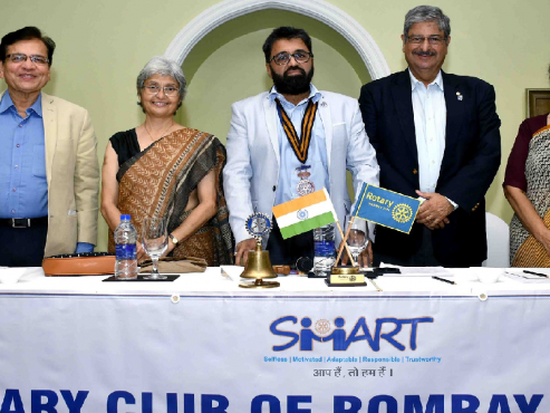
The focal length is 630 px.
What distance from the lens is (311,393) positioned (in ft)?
4.68

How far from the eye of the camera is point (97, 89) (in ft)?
13.9

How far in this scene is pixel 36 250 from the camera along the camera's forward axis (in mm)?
2399

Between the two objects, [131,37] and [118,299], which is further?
[131,37]

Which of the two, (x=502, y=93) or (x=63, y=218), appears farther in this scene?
(x=502, y=93)

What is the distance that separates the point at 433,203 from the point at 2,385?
1.49 meters

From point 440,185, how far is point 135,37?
8.38ft

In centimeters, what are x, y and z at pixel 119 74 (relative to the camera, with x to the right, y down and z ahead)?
(-102, -87, 422)

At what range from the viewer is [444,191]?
7.78 ft

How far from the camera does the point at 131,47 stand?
13.8 ft

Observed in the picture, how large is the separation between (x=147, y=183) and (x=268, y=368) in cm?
121

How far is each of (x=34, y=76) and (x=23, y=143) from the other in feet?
0.86

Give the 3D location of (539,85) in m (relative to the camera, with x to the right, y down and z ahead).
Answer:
(1.75, -0.80, 4.05)

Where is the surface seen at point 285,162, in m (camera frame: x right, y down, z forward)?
(0.04, -0.17, 2.39)

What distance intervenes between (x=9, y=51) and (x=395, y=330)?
1.86 metres

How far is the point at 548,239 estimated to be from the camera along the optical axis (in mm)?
2121

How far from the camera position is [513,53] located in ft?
13.3

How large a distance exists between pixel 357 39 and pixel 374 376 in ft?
10.1

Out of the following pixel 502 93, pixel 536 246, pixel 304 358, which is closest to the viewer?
pixel 304 358

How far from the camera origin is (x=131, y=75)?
4.22 metres

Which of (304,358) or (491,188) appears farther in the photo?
(491,188)

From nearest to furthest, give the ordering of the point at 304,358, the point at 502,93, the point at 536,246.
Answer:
1. the point at 304,358
2. the point at 536,246
3. the point at 502,93

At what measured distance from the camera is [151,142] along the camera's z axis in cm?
254
